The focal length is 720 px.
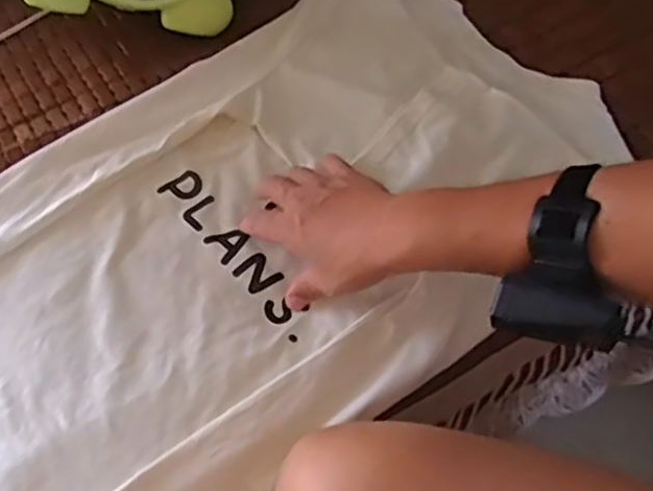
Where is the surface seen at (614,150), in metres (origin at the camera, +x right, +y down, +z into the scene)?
(0.272, -0.089, 0.736)

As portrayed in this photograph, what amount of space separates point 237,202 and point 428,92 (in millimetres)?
220

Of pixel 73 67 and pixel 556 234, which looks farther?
pixel 73 67

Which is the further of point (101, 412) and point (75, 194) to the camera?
point (75, 194)

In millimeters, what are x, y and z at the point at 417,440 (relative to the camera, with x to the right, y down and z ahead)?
(53, 117, 436)

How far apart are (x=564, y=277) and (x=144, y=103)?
43.8cm

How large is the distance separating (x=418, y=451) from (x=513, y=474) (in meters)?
0.06

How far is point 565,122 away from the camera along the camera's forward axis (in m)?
0.75

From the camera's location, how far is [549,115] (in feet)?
2.46

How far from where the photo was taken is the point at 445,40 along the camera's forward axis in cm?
78.8

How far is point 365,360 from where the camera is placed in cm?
60.1

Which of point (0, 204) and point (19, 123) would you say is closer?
point (0, 204)

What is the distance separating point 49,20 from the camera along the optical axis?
30.08 inches

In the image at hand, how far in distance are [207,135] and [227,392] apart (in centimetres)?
25.3

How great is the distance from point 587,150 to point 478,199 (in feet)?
0.94

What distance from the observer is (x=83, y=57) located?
29.16 inches

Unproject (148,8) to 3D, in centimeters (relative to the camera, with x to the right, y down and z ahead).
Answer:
(-18.8, -24.6, 74.5)

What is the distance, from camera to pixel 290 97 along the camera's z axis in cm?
71.7

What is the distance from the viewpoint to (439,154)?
68.9 centimetres

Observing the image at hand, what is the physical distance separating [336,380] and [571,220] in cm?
22.8

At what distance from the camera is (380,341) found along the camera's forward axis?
1.994 ft

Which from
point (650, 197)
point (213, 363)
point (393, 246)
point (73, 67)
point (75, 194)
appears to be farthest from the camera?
point (73, 67)

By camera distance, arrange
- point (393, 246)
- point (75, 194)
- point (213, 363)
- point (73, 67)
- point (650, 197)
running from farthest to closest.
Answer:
point (73, 67), point (75, 194), point (213, 363), point (393, 246), point (650, 197)
